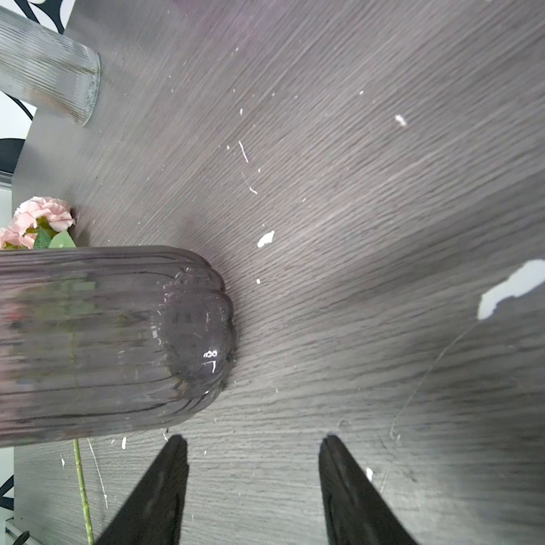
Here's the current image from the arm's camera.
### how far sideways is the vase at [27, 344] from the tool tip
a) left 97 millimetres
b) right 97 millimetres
a

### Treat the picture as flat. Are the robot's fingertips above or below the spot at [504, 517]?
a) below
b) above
b

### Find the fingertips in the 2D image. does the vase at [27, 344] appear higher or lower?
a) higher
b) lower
a

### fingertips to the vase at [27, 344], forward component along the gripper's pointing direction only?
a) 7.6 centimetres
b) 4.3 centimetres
b

